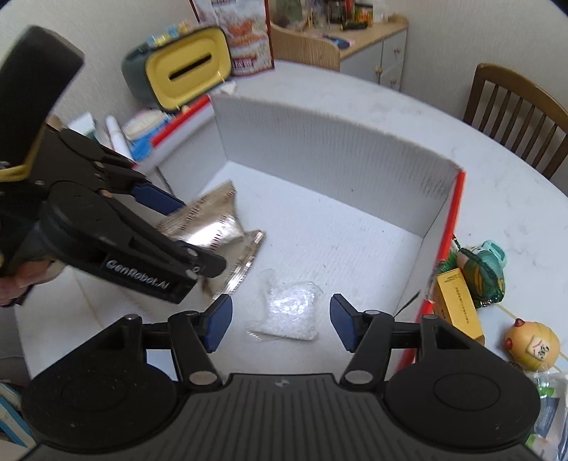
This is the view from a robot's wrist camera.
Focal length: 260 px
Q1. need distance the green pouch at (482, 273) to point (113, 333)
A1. 25.1 cm

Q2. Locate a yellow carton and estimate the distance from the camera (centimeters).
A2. (458, 304), 19.4 cm

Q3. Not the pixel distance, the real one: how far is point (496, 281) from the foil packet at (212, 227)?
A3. 26.4 cm

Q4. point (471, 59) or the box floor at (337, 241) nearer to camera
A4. the box floor at (337, 241)

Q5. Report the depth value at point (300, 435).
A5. 3.9 cm

